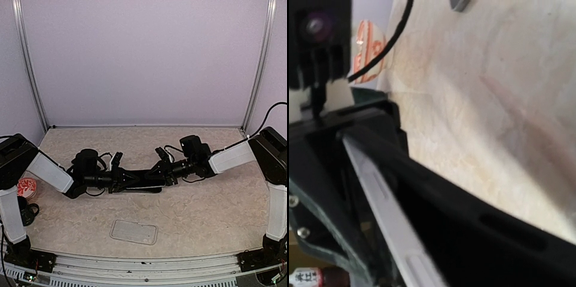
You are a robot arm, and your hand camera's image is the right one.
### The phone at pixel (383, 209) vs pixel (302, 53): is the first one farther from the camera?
No

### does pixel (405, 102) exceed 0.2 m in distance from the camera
Yes

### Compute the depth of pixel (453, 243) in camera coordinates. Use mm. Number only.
80

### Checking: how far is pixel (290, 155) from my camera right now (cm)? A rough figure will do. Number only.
14

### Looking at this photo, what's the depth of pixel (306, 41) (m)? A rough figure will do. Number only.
0.13

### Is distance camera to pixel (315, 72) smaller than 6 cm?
No

